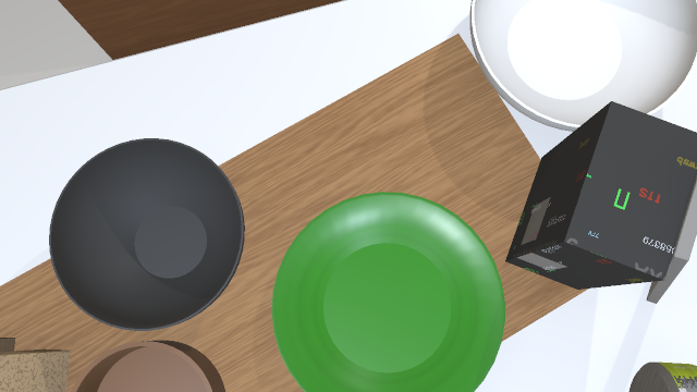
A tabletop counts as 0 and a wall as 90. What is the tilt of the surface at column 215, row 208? approx. 45°
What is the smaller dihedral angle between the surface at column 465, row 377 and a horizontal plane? approx. 26°
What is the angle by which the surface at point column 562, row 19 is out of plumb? approx. 90°
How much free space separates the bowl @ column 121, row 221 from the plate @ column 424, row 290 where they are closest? approx. 0.03 m
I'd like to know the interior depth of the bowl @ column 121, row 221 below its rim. approx. 0.06 m
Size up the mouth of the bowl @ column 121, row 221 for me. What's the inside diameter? approx. 0.14 m
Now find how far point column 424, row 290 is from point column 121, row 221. approx. 0.25 m
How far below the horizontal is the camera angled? approx. 80°
